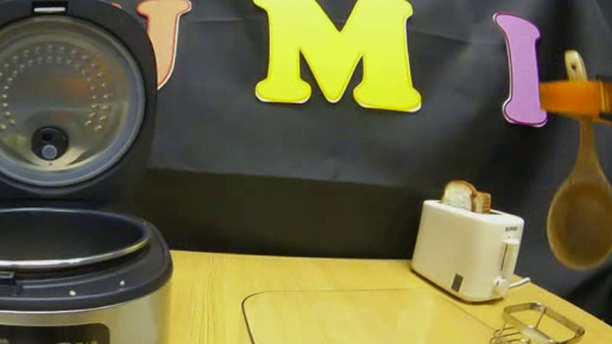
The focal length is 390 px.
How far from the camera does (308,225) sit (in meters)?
0.738

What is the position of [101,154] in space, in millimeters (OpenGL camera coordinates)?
(-198, 23, -330)

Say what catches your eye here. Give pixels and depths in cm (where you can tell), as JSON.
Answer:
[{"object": "white toaster", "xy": [466, 247], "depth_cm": 56.9}, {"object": "wooden spoon", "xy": [582, 195]}, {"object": "rice cooker", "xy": [27, 313], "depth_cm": 13.0}]

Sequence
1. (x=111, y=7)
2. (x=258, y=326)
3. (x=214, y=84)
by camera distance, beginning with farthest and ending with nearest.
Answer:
1. (x=214, y=84)
2. (x=258, y=326)
3. (x=111, y=7)

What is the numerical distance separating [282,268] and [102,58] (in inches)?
19.94

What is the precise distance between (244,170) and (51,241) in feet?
1.471

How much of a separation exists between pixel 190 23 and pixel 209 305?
0.628 metres

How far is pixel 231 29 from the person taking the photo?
28.27 inches

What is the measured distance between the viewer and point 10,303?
0.416 feet

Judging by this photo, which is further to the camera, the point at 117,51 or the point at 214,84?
the point at 214,84

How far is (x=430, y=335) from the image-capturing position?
42.7 centimetres

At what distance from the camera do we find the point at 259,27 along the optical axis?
718mm

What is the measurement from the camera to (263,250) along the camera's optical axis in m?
0.732

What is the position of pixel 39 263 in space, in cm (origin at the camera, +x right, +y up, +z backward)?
(-13.8, -5.5, -15.7)

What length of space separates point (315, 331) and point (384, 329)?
94 millimetres

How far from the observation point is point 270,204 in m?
0.724

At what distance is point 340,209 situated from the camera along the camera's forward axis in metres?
0.739

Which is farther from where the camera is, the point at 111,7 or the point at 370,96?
the point at 370,96
